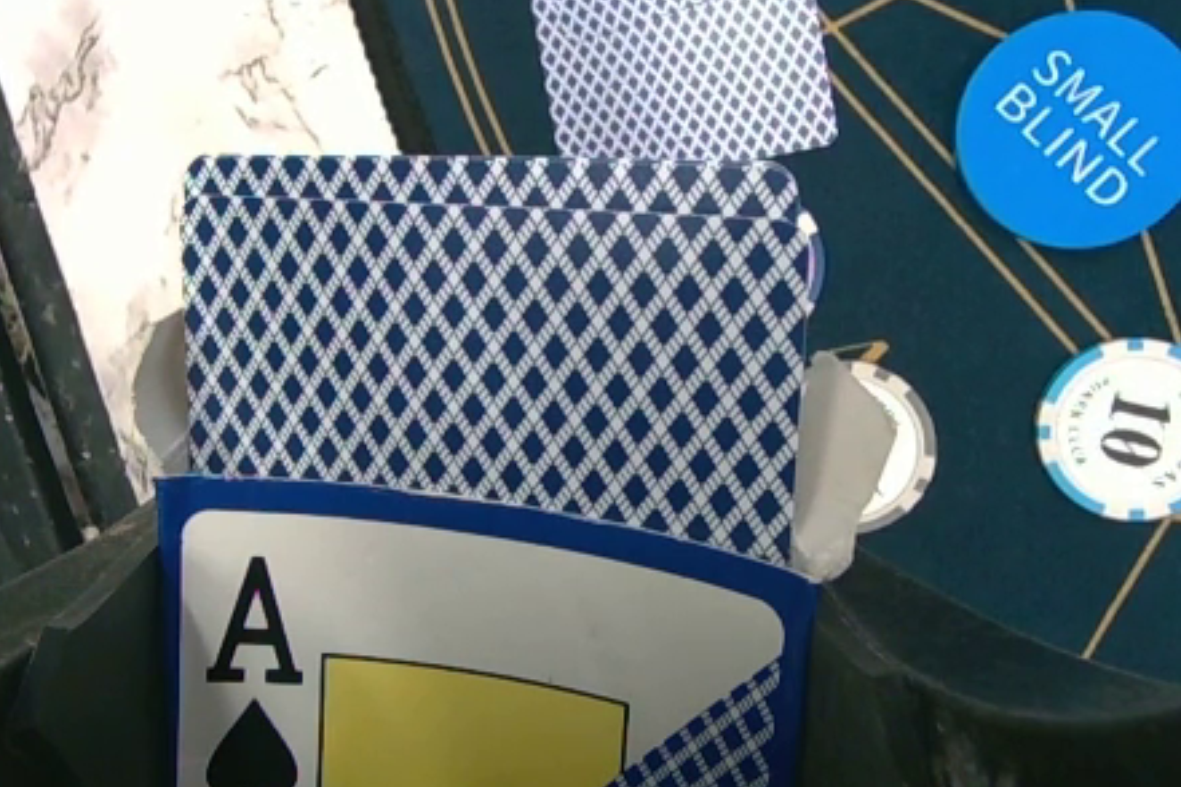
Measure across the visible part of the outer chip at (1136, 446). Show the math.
True span ≈ 4.0 cm
Endpoints: (1136, 338), (1136, 520)
Span in pixels = 520 - 338 = 182 px
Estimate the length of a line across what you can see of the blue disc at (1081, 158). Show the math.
True span ≈ 5.0 cm
Endpoints: (1081, 12), (1081, 247)
Span in pixels = 247 - 12 = 235 px
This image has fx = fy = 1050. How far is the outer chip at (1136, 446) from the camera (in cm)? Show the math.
Distance = focal length × true span / span in pixels = 1050 × 4.0 / 182 = 23.1 cm
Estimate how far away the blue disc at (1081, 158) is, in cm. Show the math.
Distance = focal length × true span / span in pixels = 1050 × 5.0 / 235 = 22.3 cm
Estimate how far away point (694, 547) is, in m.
0.10
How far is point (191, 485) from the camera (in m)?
0.10
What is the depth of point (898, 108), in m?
0.23
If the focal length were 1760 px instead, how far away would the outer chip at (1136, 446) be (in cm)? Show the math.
Distance = focal length × true span / span in pixels = 1760 × 4.0 / 182 = 38.7 cm
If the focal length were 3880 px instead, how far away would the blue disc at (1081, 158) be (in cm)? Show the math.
Distance = focal length × true span / span in pixels = 3880 × 5.0 / 235 = 82.6 cm
